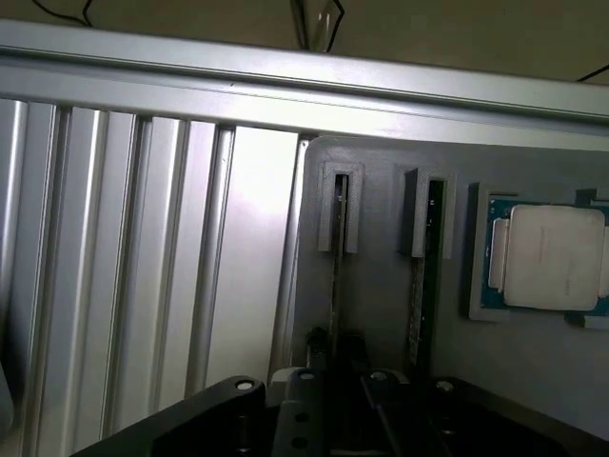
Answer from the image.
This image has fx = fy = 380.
Input: How much is the distance from the surface at x=504, y=227 to the processor chip seen at x=555, y=258 in centimeters?
Output: 2.3 cm
Input: How far away from the viewer does the surface at x=448, y=232 sit?
[A] 4.6 cm [B] 8.0 cm [C] 14.2 cm [D] 2.6 cm
Output: C
Input: At what distance from the camera does the processor chip seen at x=555, y=258 appear?
[A] 14.9 cm [B] 6.9 cm
Output: A
